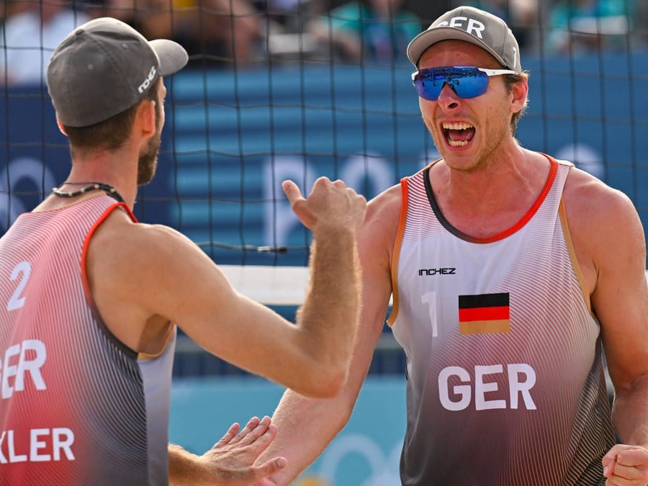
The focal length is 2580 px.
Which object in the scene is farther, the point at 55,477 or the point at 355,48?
the point at 355,48

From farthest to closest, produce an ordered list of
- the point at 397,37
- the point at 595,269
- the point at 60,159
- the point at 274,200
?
the point at 397,37
the point at 60,159
the point at 274,200
the point at 595,269

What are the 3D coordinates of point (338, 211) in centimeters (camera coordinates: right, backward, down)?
(4, -677, -8)

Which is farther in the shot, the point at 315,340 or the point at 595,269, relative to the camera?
the point at 595,269

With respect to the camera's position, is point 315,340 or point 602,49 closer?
point 315,340

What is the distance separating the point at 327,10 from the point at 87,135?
15.2 meters

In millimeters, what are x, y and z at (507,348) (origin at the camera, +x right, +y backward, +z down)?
(575, -8077, 331)

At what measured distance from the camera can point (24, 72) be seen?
18.4m

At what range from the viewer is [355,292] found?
21.7ft

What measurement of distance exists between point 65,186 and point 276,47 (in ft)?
46.0

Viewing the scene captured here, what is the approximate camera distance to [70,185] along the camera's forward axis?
664 cm

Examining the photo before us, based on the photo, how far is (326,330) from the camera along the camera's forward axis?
6.45 meters

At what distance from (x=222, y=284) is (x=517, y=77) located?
93.2 inches

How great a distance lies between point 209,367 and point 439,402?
27.7 feet

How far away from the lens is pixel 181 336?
16753 millimetres

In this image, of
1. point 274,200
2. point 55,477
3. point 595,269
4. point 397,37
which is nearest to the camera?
point 55,477

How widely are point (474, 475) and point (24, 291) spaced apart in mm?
2259

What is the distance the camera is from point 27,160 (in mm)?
17099

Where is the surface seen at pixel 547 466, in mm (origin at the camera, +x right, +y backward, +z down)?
(700, -8084, 698)

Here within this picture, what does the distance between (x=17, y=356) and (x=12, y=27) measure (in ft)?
45.6

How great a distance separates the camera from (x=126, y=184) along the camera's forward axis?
6.70 m

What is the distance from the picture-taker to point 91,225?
6322 mm

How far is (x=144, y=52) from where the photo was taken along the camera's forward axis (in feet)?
22.2
